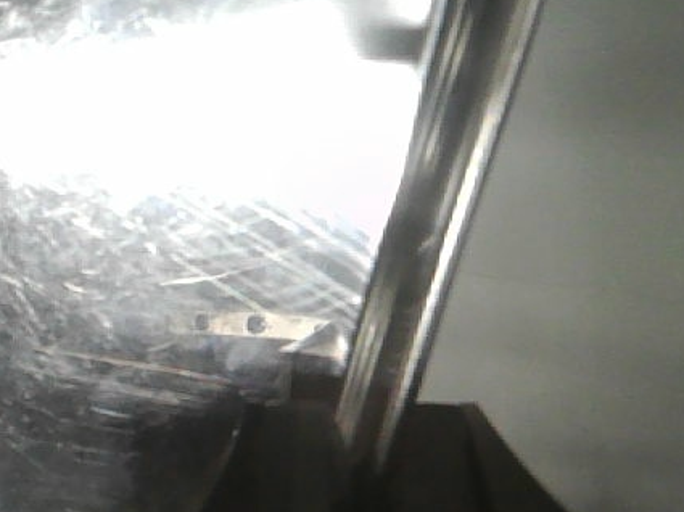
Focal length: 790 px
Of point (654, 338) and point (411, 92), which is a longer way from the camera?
Point (654, 338), by depth.
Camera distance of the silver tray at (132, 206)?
Roughly 15.4 centimetres from the viewpoint.
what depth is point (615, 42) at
About 100.4 centimetres.
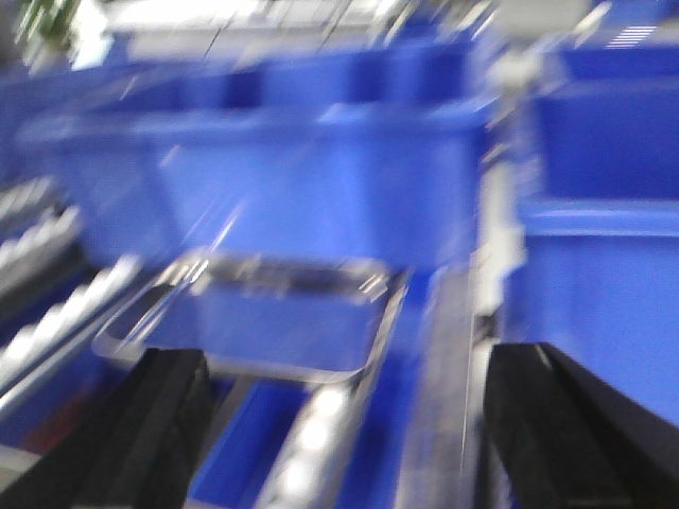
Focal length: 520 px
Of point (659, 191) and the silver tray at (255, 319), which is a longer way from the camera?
Point (659, 191), by depth.
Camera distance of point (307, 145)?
Roughly 48.1 centimetres from the viewpoint.
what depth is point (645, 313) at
About 31.6 centimetres.
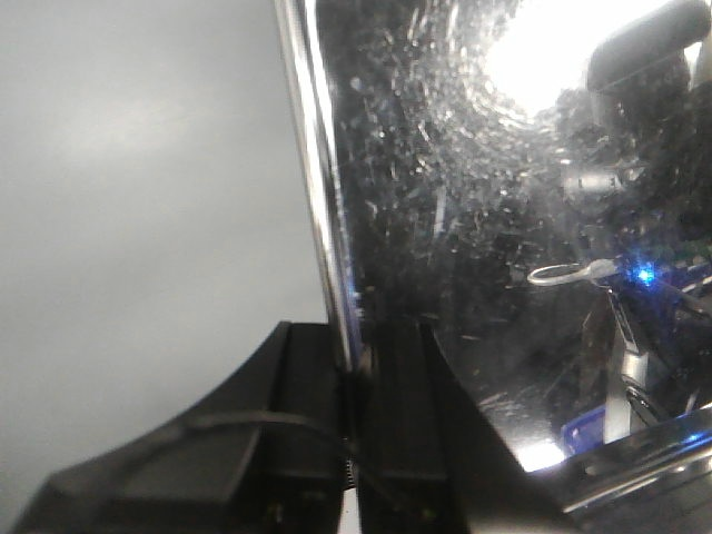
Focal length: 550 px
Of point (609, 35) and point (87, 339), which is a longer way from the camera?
Point (87, 339), by depth.
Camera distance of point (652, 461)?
Roughly 18.6 centimetres from the viewpoint.
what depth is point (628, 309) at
About 17.7 centimetres.
